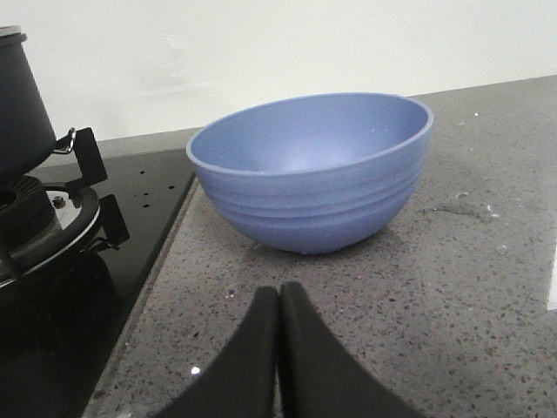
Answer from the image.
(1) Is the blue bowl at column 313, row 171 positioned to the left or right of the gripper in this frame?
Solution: right
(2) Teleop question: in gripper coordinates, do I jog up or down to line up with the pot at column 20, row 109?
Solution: up
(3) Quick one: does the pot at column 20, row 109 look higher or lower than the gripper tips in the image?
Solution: Higher
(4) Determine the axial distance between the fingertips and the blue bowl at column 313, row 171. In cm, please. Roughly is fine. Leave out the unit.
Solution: 10
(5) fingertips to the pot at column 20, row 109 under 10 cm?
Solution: No
